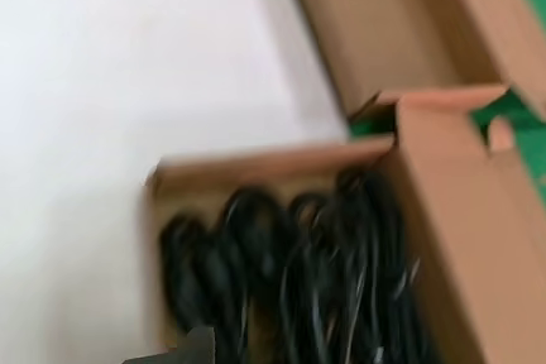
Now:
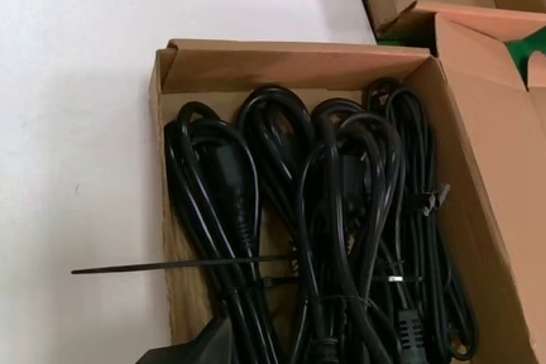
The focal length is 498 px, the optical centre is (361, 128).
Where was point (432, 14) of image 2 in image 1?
[394, 104]
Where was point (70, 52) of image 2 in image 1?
[68, 174]
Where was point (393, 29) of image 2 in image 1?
[361, 117]
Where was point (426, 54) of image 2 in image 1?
[390, 145]
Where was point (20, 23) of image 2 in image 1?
[23, 152]
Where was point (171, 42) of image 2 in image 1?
[161, 161]
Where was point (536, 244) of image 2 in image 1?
[506, 305]
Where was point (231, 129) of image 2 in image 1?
[218, 233]
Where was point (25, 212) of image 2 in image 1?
[35, 331]
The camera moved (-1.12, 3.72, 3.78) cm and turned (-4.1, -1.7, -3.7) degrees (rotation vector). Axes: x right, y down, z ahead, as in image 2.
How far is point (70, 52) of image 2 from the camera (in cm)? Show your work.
Match in image 1: (68, 174)
Lens distortion: small
Corrected for the turn = (68, 174) rotated by (4.1, 1.7, 3.7) degrees = (87, 120)
Disparity in y = 120 - 52 = 68 px
Pixels from centre = 120 - 128 = -8 px
Depth = (focal length × move down - pixels from centre × move ahead) / disparity = (498 × 3.72 - (-8) × 3.78) / 68 = (1852.56 - (-30.24)) / 68 = 1882.8 / 68 = 27.7 cm
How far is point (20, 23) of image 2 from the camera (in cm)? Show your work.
Match in image 1: (23, 152)
Lens distortion: small
Corrected for the turn = (23, 152) rotated by (4.1, 1.7, 3.7) degrees = (44, 95)
Disparity in y = 95 - 23 = 72 px
Pixels from centre = 95 - 128 = -33 px
Depth = (focal length × move down - pixels from centre × move ahead) / disparity = (498 × 3.72 - (-33) × 3.78) / 72 = (1852.56 - (-124.74)) / 72 = 1977.3 / 72 = 27.5 cm
